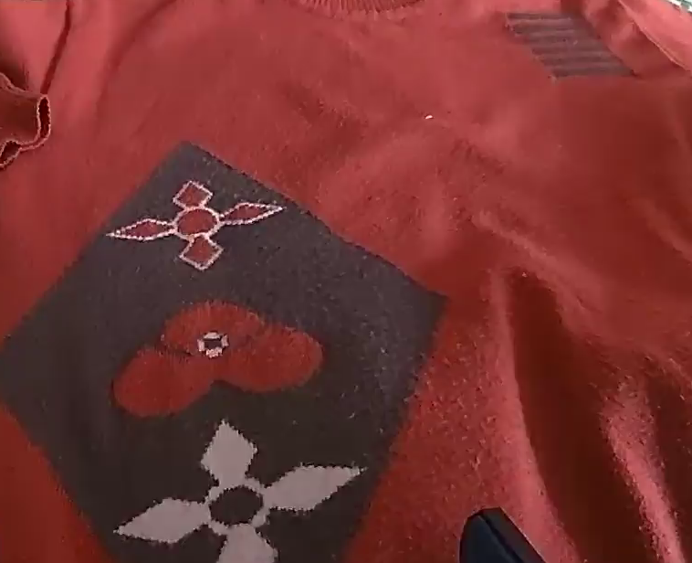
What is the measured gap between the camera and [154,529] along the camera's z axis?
0.151 m

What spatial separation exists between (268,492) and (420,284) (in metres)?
0.105

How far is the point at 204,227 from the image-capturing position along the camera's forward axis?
245 mm

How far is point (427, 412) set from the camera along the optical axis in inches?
7.13

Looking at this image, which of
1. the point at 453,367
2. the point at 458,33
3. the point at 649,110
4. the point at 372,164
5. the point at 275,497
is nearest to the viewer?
the point at 275,497

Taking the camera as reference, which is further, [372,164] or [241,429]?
[372,164]

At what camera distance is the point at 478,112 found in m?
0.312

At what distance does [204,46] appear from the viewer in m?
0.343

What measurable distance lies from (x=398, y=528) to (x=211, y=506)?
0.187ft

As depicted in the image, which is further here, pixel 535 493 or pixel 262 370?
pixel 262 370

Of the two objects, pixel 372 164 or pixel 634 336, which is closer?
pixel 634 336

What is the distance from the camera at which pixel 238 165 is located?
0.276 m

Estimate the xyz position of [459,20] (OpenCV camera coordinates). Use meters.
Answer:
(0.092, -0.193, 0.384)

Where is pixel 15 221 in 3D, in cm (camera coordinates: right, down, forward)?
(-15.8, -3.3, 23.9)

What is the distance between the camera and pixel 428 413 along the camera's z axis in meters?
0.181

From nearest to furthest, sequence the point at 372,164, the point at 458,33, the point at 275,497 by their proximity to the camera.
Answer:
1. the point at 275,497
2. the point at 372,164
3. the point at 458,33

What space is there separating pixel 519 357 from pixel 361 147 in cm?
14.1

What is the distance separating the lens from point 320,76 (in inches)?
12.61

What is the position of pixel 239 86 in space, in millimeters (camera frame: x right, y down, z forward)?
(-58, -116, 317)

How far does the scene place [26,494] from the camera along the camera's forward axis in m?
0.154

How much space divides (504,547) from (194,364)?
0.442 feet

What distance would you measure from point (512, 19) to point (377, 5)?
0.341ft

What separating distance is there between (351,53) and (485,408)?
0.242 meters
